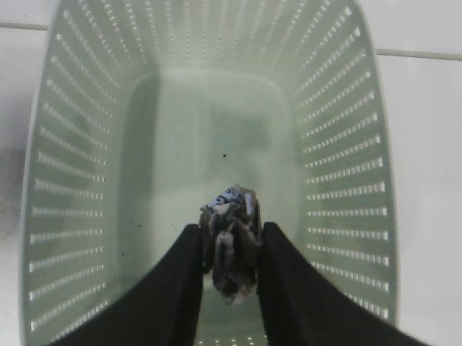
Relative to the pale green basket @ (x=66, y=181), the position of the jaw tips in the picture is lower.
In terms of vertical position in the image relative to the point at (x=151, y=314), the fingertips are further up.
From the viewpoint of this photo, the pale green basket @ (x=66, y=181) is 175 mm away.
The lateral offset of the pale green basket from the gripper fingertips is 79 mm to the left.
